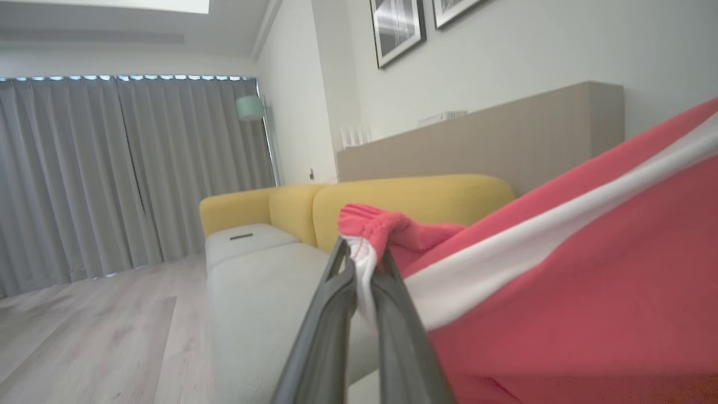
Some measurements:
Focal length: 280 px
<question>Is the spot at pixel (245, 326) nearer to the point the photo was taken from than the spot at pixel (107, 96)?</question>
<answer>Yep</answer>
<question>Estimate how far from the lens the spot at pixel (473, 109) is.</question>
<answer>About 124 centimeters</answer>
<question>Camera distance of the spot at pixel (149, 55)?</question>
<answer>About 291 centimeters</answer>
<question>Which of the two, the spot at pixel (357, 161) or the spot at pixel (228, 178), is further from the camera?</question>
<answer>The spot at pixel (228, 178)</answer>
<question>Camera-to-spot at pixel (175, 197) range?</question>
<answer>About 313 centimeters</answer>
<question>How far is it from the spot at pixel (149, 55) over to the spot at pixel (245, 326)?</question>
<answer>About 359 centimeters</answer>
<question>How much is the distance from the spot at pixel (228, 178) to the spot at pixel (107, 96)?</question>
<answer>About 144 centimeters</answer>
